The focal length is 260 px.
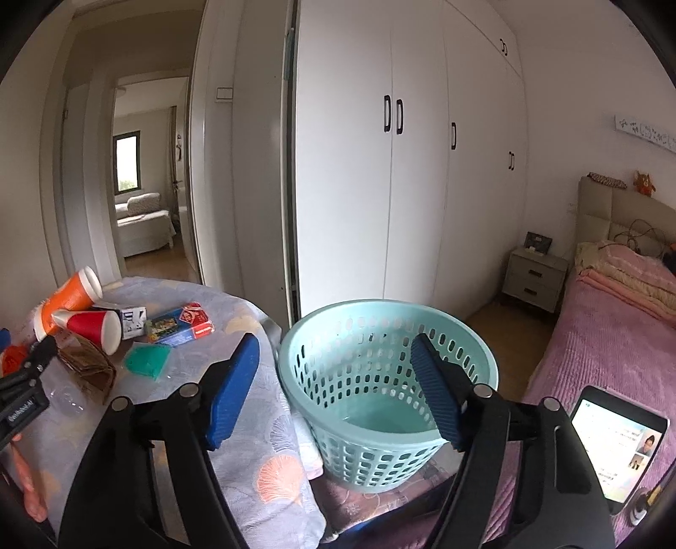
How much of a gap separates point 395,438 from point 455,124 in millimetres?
1166

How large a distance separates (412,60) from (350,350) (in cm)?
95.6

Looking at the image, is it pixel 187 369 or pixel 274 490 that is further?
pixel 187 369

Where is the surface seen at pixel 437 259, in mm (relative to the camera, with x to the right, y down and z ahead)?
(447, -68, 1116)

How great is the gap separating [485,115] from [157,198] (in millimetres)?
4640

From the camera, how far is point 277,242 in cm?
70.6

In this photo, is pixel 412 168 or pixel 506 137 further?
pixel 506 137

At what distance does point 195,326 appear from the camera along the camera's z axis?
0.283 metres

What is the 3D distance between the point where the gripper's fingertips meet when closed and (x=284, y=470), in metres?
0.129

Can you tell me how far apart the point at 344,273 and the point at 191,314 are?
20.96 inches

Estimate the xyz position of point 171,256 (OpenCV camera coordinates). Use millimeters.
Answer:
(-2187, -232, 2916)

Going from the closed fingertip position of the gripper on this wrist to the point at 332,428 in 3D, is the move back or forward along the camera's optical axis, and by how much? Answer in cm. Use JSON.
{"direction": "forward", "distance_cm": 6.4}

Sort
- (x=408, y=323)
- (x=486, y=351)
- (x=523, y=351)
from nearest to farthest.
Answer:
(x=486, y=351)
(x=408, y=323)
(x=523, y=351)

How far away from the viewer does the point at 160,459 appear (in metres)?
0.129

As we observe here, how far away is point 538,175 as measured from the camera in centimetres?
153.5

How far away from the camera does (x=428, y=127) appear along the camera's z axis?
2.681ft

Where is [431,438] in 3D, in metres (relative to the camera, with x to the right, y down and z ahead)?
(0.080, 0.141, 0.180)

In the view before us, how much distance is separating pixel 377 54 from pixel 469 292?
138.6 cm

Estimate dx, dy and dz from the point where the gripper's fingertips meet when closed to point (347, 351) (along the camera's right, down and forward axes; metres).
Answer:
(0.014, 0.092, 0.295)

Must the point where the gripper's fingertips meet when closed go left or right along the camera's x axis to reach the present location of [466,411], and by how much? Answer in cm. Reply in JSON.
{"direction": "right", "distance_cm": 4.0}

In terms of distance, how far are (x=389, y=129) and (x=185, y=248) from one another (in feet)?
9.727

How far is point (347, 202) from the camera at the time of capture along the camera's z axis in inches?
27.87

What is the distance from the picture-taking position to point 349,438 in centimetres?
18.6

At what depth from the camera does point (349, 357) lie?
42.9 cm

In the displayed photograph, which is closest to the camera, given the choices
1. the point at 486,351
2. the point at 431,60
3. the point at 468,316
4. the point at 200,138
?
the point at 486,351

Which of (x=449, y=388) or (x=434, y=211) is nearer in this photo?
(x=449, y=388)

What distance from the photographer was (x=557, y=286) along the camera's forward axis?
1.360 m
